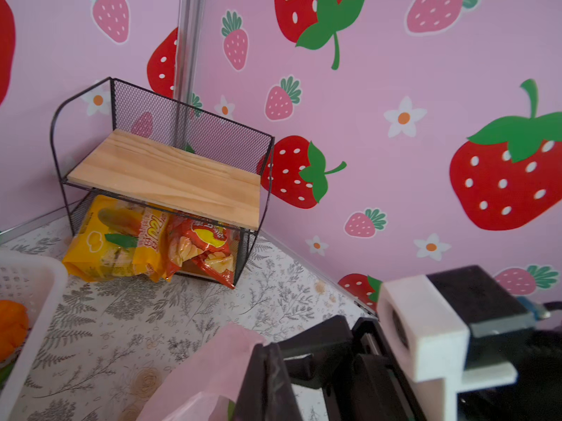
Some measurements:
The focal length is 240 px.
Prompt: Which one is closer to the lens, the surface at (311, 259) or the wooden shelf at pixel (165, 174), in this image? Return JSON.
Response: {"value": "wooden shelf at pixel (165, 174)"}

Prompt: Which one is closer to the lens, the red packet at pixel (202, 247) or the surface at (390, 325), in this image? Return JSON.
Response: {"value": "surface at (390, 325)"}

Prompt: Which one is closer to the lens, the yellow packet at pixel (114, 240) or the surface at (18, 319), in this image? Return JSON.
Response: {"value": "surface at (18, 319)"}

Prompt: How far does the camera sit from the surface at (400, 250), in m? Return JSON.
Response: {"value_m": 0.545}

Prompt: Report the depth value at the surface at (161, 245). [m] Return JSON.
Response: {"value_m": 0.395}

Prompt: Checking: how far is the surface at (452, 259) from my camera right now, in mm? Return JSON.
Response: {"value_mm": 506}

